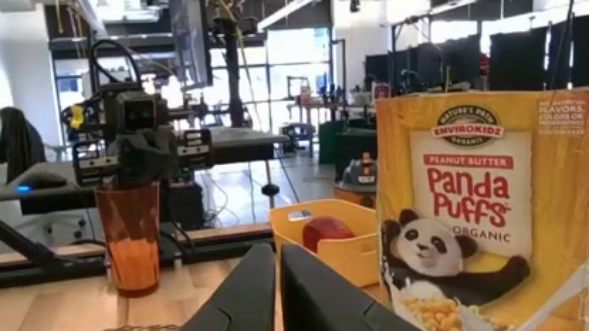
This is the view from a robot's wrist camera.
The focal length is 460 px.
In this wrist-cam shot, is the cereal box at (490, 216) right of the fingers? yes
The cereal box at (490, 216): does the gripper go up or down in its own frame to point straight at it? down
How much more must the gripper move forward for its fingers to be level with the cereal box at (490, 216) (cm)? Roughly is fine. approx. 22 cm
